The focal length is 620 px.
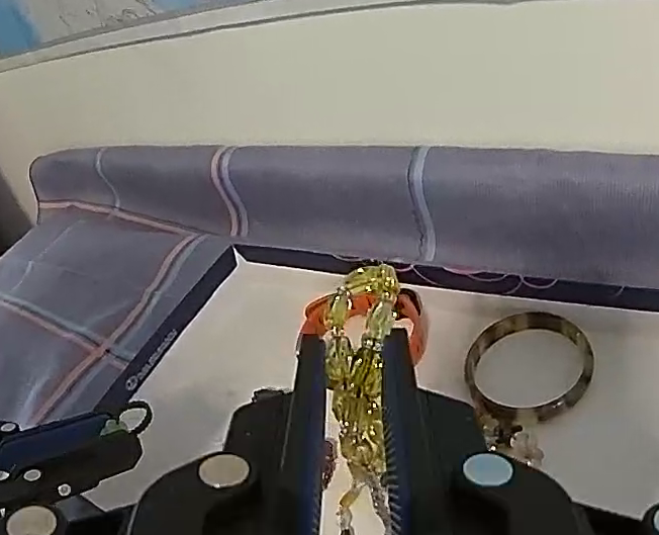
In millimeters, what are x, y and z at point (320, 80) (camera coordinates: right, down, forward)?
(-6, -122, 392)

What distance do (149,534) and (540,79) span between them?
31.3cm

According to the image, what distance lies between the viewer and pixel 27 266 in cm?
51.6

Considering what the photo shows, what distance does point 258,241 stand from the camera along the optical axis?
486 mm

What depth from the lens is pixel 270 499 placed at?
0.08m

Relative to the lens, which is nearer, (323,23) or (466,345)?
(466,345)

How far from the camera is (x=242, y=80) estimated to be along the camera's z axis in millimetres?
428

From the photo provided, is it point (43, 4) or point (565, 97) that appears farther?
point (43, 4)

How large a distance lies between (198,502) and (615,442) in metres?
0.22

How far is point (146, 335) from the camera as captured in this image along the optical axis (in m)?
0.40

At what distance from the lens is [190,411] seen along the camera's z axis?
0.34 m

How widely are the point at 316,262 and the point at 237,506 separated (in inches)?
11.43

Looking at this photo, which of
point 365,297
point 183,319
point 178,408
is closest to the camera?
point 365,297

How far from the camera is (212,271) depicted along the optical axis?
383 millimetres

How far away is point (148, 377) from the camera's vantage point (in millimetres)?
344

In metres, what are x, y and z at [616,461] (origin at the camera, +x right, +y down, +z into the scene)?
(0.119, 0.085, 0.233)

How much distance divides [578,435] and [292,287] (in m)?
0.19

